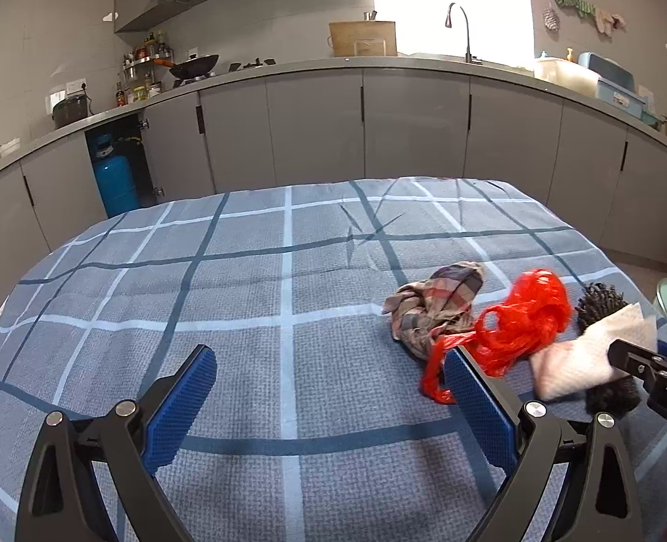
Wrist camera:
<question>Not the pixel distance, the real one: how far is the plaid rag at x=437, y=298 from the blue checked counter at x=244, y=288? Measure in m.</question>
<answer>0.169</answer>
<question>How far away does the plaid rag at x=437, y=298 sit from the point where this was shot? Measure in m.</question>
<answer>0.193</answer>
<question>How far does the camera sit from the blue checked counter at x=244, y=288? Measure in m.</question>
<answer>0.261</answer>
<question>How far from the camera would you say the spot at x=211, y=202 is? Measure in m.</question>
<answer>0.432</answer>
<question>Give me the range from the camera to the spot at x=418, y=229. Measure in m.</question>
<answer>0.330</answer>
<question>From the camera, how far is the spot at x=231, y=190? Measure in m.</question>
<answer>1.435</answer>
